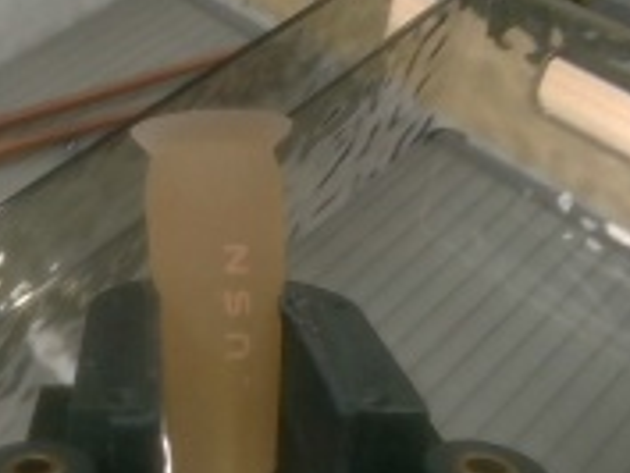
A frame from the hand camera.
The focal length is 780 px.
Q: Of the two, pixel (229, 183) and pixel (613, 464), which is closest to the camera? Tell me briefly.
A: Pixel (229, 183), by the look of it.
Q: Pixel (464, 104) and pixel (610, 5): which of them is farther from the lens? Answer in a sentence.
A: It's pixel (610, 5).
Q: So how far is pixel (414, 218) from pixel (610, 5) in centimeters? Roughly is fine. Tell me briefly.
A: Just about 144 cm.
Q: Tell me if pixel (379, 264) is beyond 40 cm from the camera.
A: nope
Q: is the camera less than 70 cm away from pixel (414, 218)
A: yep
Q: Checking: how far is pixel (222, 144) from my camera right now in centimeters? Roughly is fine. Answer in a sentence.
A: I'd estimate 8 cm.
